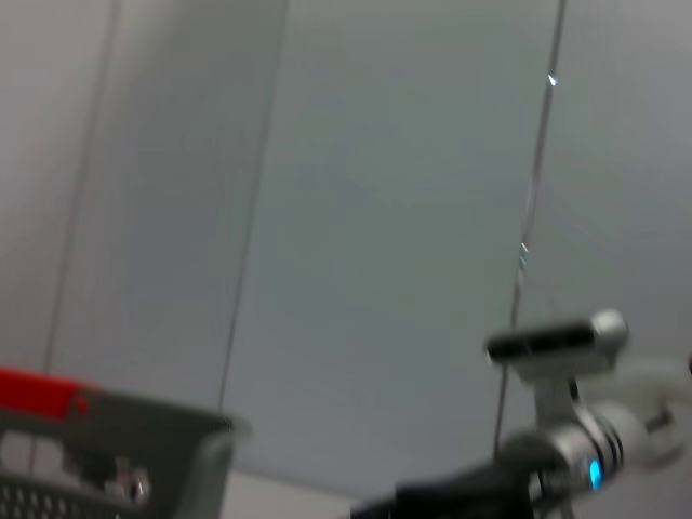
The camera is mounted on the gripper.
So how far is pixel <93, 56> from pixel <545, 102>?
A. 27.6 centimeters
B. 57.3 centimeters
B
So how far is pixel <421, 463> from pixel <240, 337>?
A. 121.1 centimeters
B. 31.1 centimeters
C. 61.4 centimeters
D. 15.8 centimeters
B
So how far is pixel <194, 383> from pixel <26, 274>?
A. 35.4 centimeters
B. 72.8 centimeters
A
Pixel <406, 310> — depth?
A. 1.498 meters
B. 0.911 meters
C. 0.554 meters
B
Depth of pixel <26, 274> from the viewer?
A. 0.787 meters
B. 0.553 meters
B
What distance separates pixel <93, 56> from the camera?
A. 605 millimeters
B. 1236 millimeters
A
